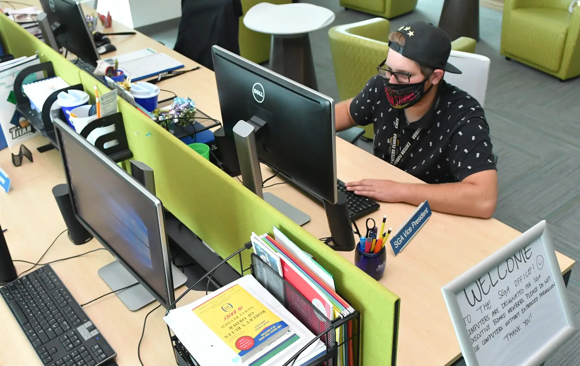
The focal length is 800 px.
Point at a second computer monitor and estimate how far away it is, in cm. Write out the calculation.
Pixel: (117, 215)
Edge pixels: (56, 120), (173, 300)
Size in the image = √((173 - 56)² + (300 - 120)²) = 215 px
Actual size ≈ 49.1 cm
Distance from the camera = focal length · actual size / size in the image = 800 · 49.1 / 215 = 182.7 cm
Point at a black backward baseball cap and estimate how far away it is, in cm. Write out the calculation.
Pixel: (425, 46)
Edge pixels: (396, 29), (460, 70)
Size in the image = √((460 - 396)² + (70 - 29)²) = 76 px
Actual size ≈ 21.5 cm
Distance from the camera = focal length · actual size / size in the image = 800 · 21.5 / 76 = 226.3 cm
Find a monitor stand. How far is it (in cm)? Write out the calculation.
Pixel: (255, 170)
Edge pixels: (236, 124), (300, 225)
Size in the image = √((300 - 236)² + (225 - 124)²) = 120 px
Actual size ≈ 29.2 cm
Distance from the camera = focal length · actual size / size in the image = 800 · 29.2 / 120 = 194.7 cm
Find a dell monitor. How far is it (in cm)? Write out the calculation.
Pixel: (283, 136)
Edge pixels: (217, 46), (352, 247)
Size in the image = √((352 - 217)² + (247 - 46)²) = 242 px
Actual size ≈ 58.7 cm
Distance from the camera = focal length · actual size / size in the image = 800 · 58.7 / 242 = 194.0 cm
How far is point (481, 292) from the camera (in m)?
1.63
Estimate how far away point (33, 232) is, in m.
2.17
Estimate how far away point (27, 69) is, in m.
2.46
